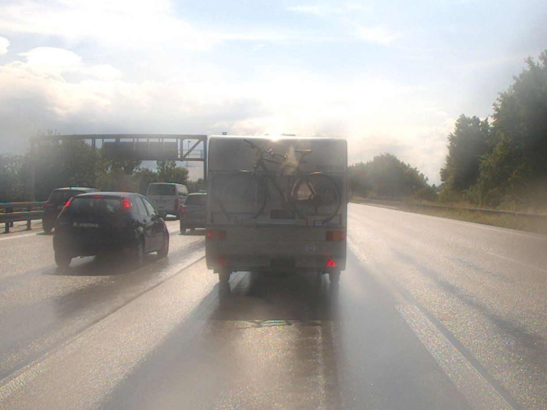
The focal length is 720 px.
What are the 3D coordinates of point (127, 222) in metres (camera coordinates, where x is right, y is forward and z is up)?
(-2.83, 14.25, -0.32)

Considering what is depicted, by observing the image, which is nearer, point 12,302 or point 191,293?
point 12,302

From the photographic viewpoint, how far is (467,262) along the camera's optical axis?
52.5 feet

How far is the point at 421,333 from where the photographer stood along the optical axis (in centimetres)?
785

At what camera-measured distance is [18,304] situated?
10257mm

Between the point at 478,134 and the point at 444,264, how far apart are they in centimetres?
5170

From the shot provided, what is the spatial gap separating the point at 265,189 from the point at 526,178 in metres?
38.4

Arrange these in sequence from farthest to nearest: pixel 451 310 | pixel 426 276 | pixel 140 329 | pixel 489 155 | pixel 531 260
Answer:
pixel 489 155
pixel 531 260
pixel 426 276
pixel 451 310
pixel 140 329

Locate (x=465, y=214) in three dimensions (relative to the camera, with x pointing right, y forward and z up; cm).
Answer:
(1279, 4692, -60)

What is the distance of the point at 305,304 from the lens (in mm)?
10233

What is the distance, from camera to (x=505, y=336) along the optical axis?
7632 millimetres

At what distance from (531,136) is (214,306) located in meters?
34.4

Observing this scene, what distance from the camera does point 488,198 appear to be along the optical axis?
50715 millimetres

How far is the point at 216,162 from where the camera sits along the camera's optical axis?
10.8 meters

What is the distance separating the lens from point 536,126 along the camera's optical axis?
133 feet

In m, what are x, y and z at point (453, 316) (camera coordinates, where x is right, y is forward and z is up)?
(2.30, 9.10, -1.37)

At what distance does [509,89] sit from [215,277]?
39903 millimetres

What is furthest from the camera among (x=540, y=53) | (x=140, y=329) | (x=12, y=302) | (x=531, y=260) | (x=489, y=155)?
(x=489, y=155)

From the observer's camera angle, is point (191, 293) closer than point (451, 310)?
No

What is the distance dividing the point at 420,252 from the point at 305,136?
8.56 metres

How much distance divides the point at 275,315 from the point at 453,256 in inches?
392

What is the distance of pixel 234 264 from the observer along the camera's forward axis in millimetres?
10777

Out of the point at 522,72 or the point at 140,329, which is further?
the point at 522,72
